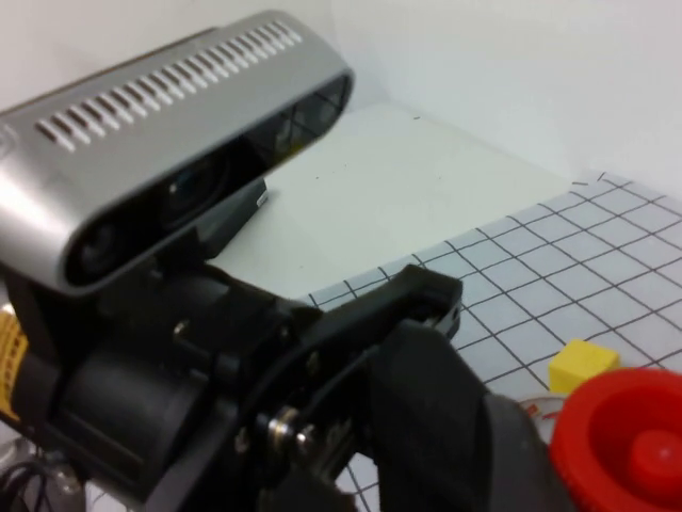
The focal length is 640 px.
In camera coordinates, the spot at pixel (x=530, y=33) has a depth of 688 mm.
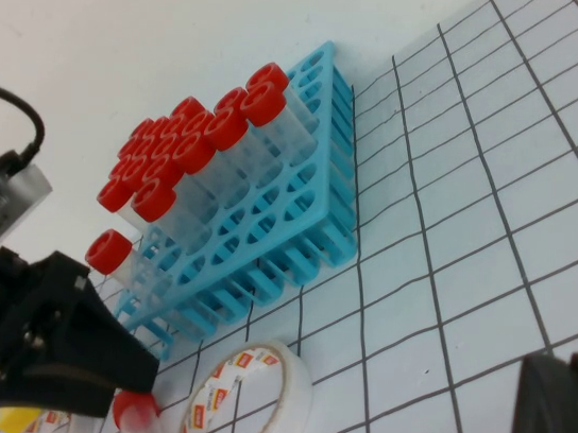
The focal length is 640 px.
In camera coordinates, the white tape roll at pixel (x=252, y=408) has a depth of 359 mm.
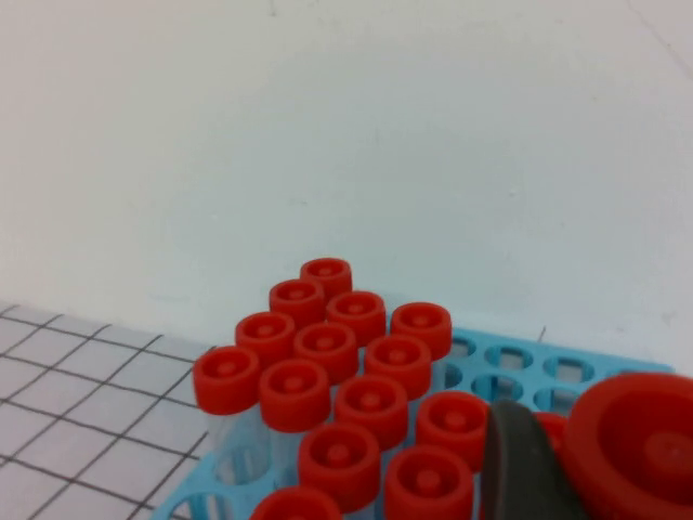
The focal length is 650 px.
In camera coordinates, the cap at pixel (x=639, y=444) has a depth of 113 mm.
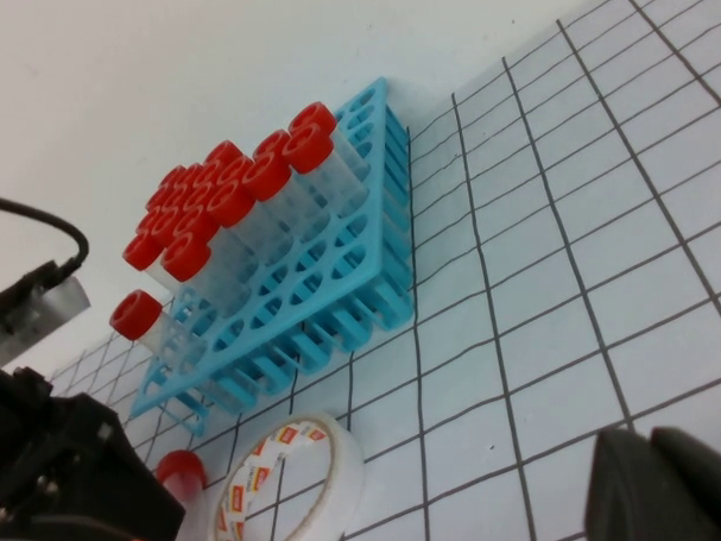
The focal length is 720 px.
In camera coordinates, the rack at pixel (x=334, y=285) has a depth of 375 mm.
